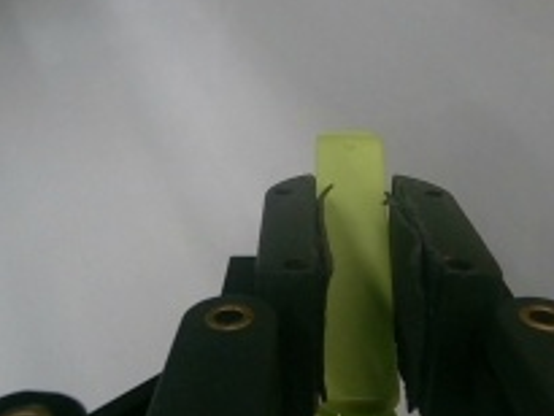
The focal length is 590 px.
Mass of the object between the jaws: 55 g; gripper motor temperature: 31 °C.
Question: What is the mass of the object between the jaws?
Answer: 55 g

Question: Tell me the distance from the viewpoint to the point near column 358, row 295.
Answer: 0.091 m

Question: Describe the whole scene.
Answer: A dark gripper reaches in from the bottom of the photo, with a yellow-green block-like object between its two jaws. Behind it is a plain, pale grey surface with nothing else on it.

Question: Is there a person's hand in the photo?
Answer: No, there is no hand in view.

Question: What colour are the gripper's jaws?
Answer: The gripper's jaws are black or very dark grey.

Question: At what distance from the camera does the surface at column 517, row 225 appear?
Answer: 0.160 m

